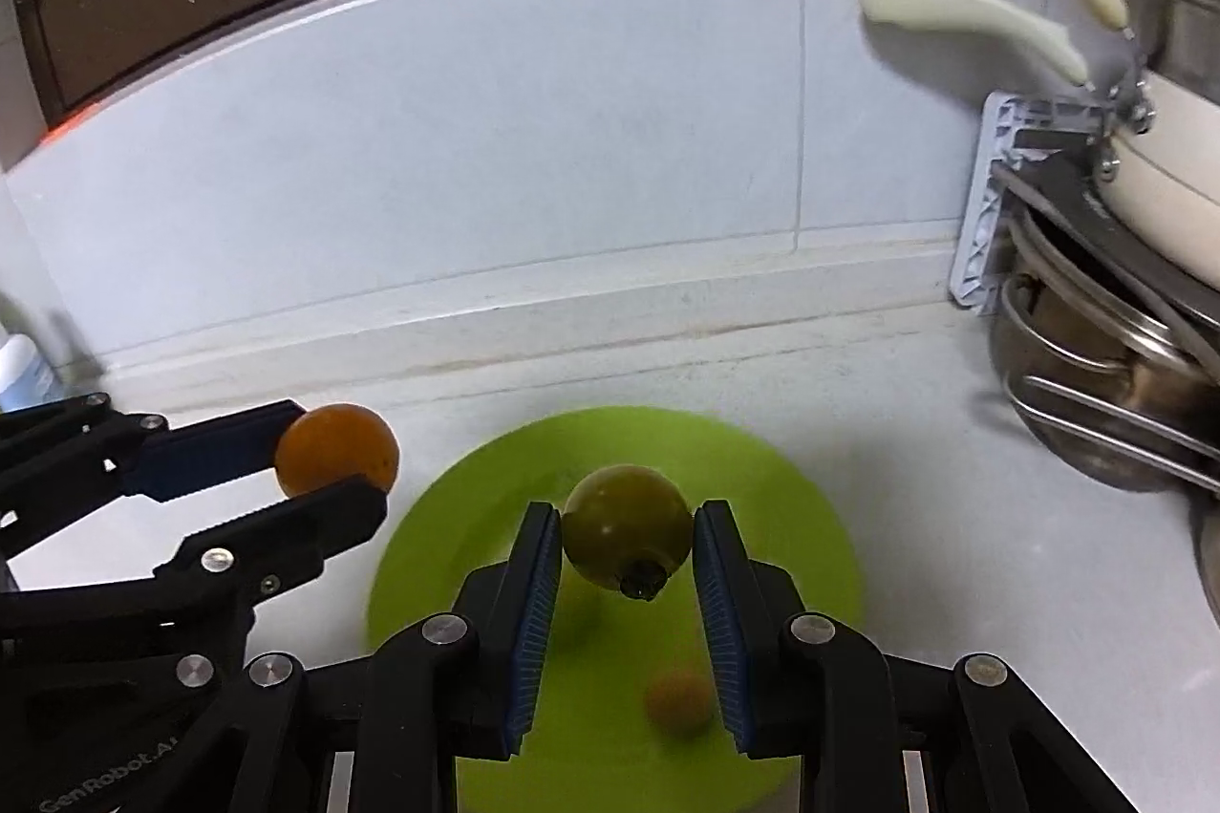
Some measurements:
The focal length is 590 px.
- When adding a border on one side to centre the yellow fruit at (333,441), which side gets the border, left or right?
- Left
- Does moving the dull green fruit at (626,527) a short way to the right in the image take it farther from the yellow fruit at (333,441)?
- Yes
